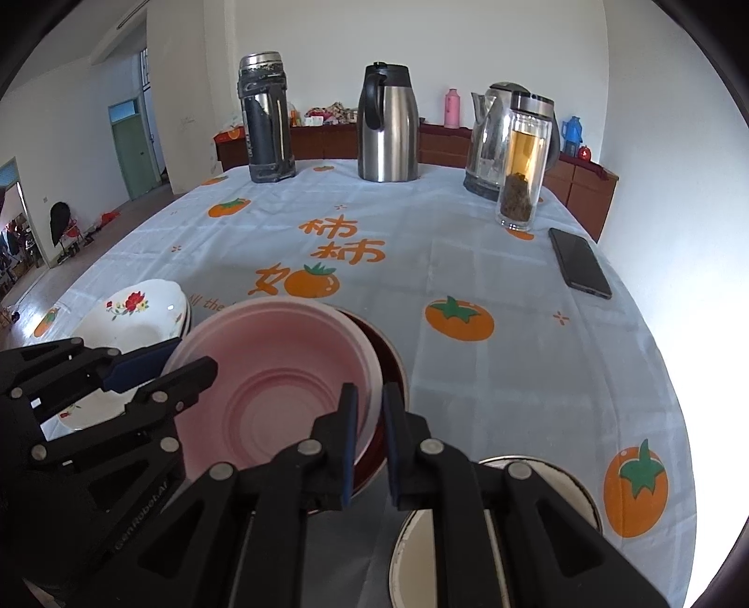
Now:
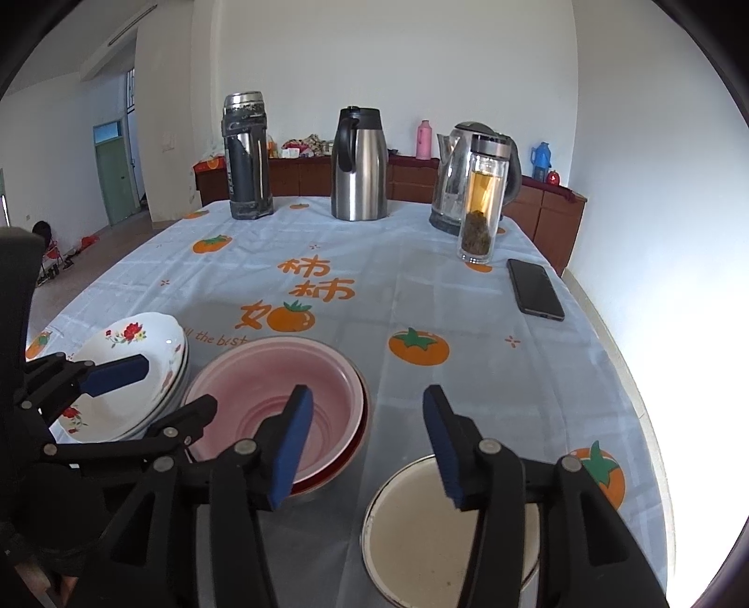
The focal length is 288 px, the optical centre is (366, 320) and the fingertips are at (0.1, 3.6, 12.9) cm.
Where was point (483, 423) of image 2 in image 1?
[531, 414]
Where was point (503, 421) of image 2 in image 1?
[554, 412]
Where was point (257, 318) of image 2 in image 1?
[273, 283]
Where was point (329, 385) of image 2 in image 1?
[339, 358]
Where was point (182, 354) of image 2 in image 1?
[182, 324]
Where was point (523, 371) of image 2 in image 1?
[572, 353]
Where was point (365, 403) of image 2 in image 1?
[398, 383]
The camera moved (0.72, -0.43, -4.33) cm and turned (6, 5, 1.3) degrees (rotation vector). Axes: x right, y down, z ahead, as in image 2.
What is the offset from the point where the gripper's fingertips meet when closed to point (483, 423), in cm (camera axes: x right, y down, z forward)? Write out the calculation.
Match in image 1: (531, 414)
Lens distortion: too large to triangulate
Depth by eye ≈ 22.1 cm
Right of the camera ≈ 10.1 cm
Down from the camera ≈ 8.9 cm
Offset = (right, down, depth) - fingertips = (10.1, 8.9, 22.1) - (0.1, 3.6, 12.9) = (10.0, 5.3, 9.2) cm
Would the fingertips close on that exact spot? no
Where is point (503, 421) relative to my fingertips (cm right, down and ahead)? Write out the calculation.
Match in image 1: (554, 412)
Lens distortion: too large to triangulate
Depth by eye ≈ 22.1 cm
Right of the camera ≈ 12.1 cm
Down from the camera ≈ 8.9 cm
Offset = (right, down, depth) - fingertips = (12.1, 8.9, 22.1) - (0.1, 3.6, 12.9) = (12.0, 5.3, 9.2) cm
Would the fingertips close on that exact spot? no
